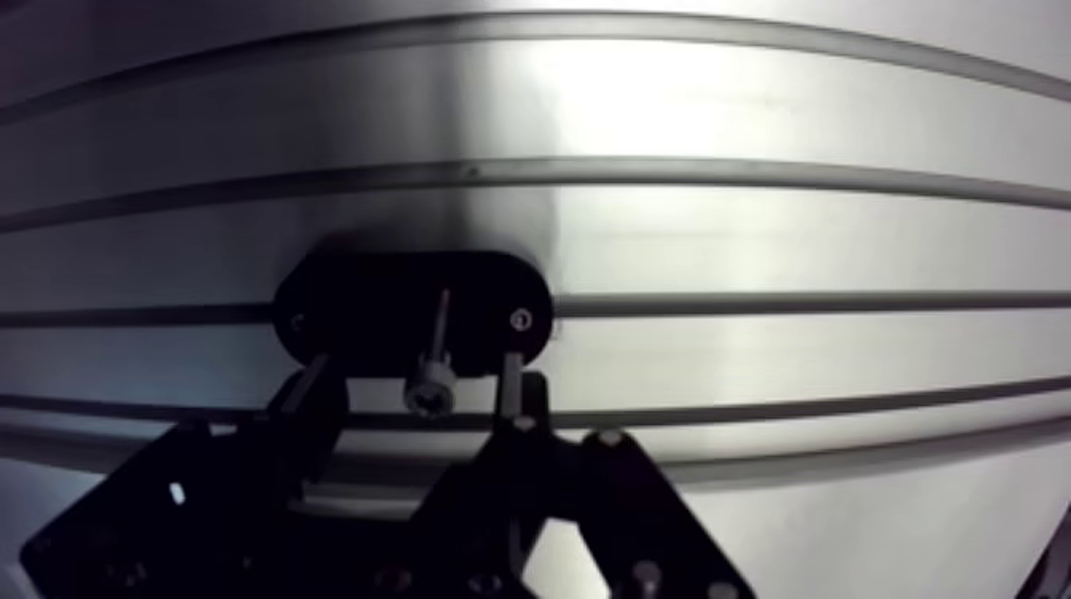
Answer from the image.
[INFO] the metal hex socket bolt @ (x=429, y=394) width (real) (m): 0.013
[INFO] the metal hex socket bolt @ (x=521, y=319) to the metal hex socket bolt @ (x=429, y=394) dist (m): 0.051
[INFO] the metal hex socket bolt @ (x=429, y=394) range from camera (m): 0.179
